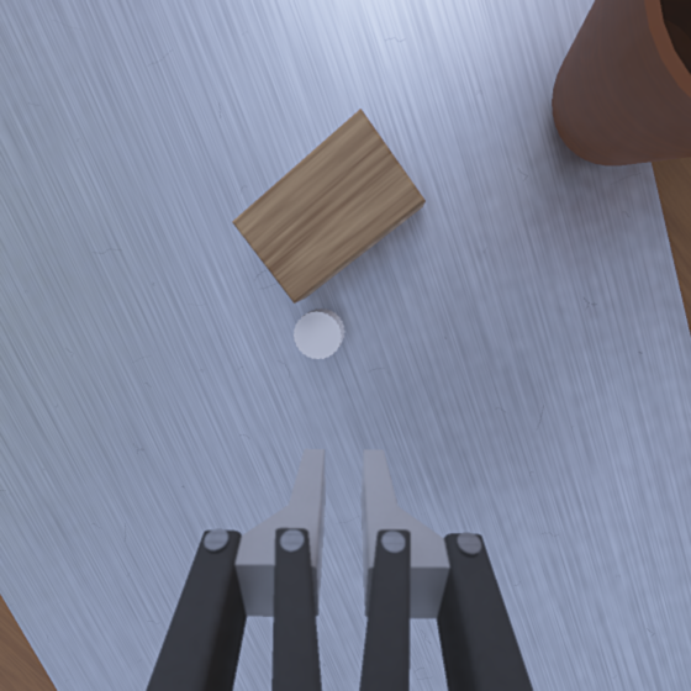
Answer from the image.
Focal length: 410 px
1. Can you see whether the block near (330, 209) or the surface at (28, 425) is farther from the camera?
the surface at (28, 425)
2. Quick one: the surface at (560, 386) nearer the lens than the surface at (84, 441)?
yes
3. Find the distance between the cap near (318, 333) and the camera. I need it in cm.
approximately 19.9 centimetres
